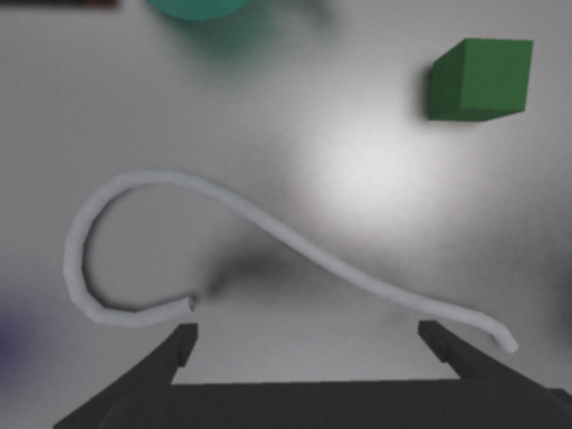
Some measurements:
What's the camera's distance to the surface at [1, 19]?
approximately 127 mm
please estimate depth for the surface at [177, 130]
approximately 134 mm
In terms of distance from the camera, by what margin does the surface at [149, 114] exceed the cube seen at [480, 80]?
approximately 23 mm
